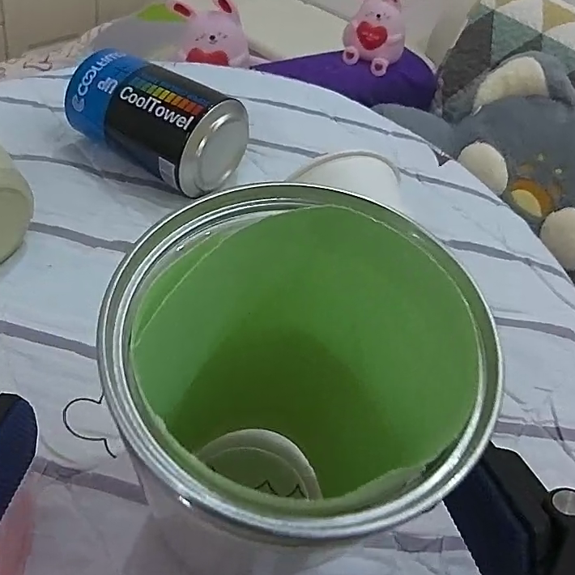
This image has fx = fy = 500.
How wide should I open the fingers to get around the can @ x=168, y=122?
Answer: 0.058 m
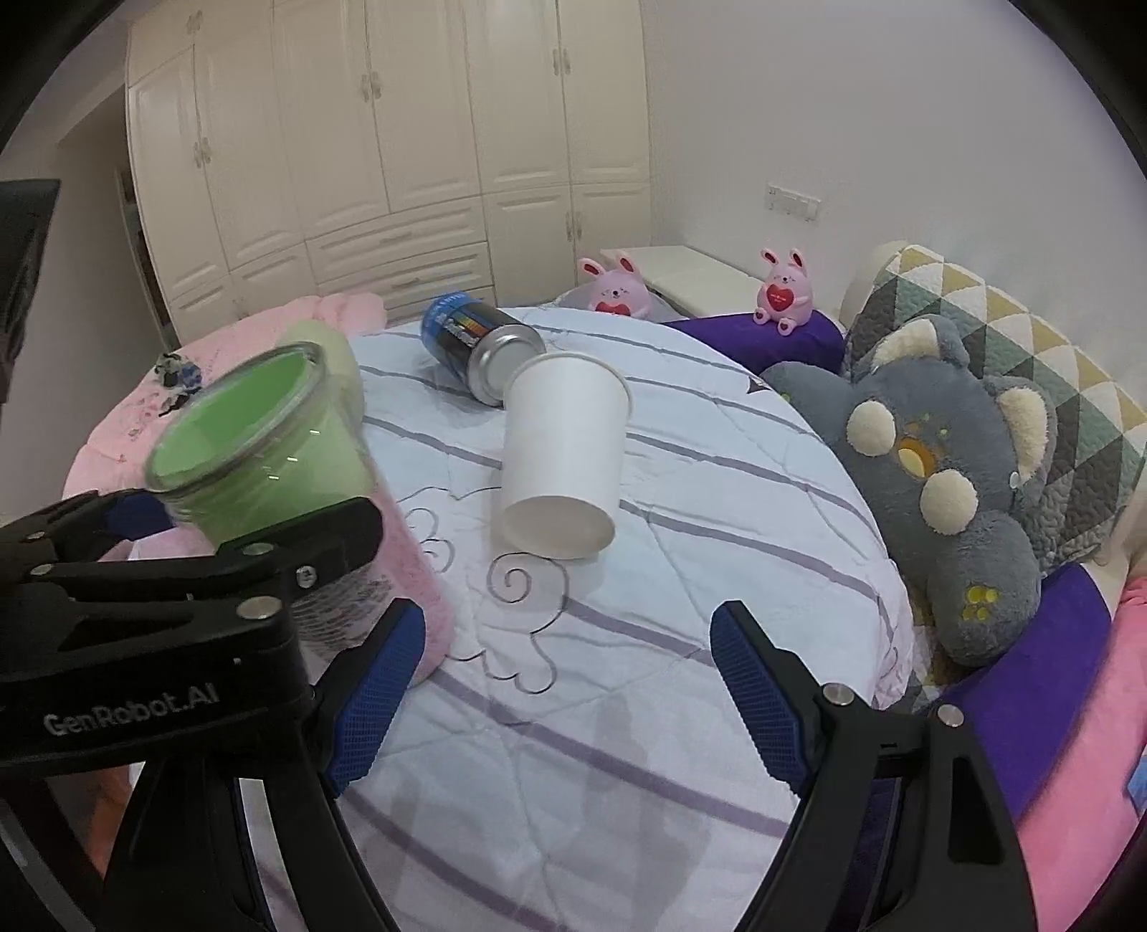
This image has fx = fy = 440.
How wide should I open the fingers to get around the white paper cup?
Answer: 0.056 m
